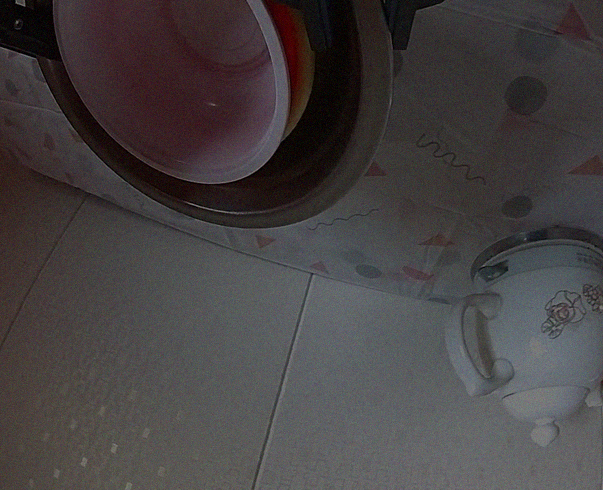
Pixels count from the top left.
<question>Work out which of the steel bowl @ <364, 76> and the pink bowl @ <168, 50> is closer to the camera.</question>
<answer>The steel bowl</answer>
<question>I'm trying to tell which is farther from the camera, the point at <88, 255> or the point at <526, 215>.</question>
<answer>The point at <88, 255></answer>
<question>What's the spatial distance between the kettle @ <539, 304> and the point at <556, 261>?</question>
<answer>About 46 millimeters</answer>
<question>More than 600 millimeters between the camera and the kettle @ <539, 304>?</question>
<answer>No</answer>
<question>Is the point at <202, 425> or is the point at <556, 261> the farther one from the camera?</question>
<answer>The point at <202, 425></answer>
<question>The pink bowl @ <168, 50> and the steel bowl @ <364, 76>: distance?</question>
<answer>About 109 millimeters</answer>
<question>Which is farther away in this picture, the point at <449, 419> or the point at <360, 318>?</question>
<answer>The point at <360, 318></answer>
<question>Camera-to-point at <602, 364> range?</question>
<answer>About 273 millimeters</answer>
